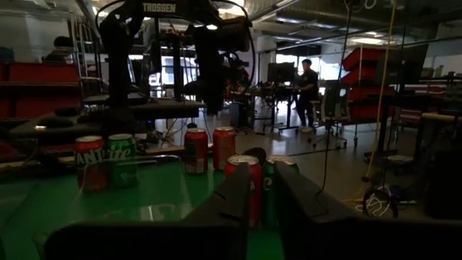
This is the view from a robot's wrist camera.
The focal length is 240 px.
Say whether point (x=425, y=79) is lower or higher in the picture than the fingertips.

Point (x=425, y=79) is higher in the picture.

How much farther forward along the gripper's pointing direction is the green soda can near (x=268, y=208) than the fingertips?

Approx. 24.4 centimeters.

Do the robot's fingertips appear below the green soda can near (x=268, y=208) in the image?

No.

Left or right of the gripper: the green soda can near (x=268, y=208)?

The green soda can near (x=268, y=208)? right.

